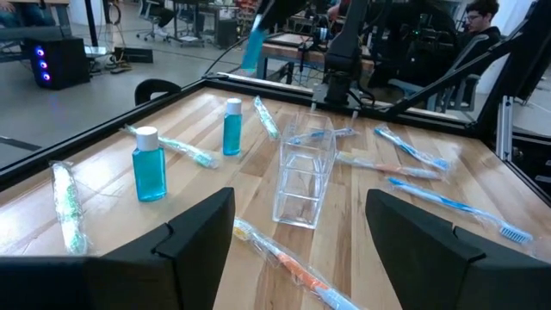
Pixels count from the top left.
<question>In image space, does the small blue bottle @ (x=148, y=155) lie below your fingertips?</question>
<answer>No.</answer>
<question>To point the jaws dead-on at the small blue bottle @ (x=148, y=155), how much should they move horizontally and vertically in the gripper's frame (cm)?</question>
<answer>Left: 15.7cm, down: 5.0cm.</answer>
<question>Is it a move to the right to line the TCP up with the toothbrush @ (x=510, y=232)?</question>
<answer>Yes.</answer>
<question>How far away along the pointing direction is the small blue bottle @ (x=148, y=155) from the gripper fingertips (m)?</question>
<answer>0.200m.</answer>
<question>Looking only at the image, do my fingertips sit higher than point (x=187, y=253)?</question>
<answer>Yes.</answer>
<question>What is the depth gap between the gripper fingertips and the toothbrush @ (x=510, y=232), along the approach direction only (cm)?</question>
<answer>20.6cm.</answer>
